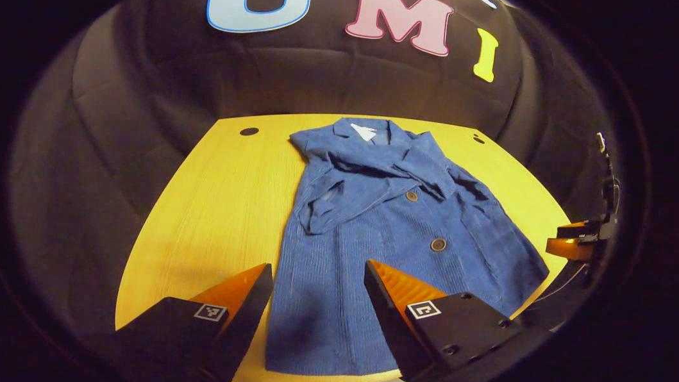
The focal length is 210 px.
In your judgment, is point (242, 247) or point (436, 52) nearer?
point (242, 247)

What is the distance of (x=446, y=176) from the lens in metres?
0.361

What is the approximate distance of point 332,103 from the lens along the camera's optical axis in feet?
2.082

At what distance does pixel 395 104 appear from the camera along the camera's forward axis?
66.9 centimetres

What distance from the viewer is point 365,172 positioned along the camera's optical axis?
366 mm

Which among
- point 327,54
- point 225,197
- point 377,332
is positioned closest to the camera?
point 377,332

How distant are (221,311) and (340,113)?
0.716 metres

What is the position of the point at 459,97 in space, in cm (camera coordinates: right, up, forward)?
(50.0, 42.1, 64.8)

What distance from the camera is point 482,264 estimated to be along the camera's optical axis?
237 mm

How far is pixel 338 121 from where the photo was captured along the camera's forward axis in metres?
0.571

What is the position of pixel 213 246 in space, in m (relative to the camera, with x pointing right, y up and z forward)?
(-0.167, -0.086, 0.228)

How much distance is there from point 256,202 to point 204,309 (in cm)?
25.8

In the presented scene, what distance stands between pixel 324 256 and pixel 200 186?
26.9 cm

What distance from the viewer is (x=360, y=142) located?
19.32 inches

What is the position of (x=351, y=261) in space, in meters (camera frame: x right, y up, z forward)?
(0.016, -0.097, 0.235)

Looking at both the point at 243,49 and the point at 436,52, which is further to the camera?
the point at 436,52

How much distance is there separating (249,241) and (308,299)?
0.117 m

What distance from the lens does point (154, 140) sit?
492 mm

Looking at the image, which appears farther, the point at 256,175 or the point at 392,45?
the point at 392,45

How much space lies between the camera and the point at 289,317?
0.563 ft

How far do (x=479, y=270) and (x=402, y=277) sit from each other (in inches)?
8.46

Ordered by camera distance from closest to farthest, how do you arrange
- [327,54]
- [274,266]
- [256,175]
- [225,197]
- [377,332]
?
[377,332] < [274,266] < [225,197] < [256,175] < [327,54]

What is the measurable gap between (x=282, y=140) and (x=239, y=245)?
337 mm
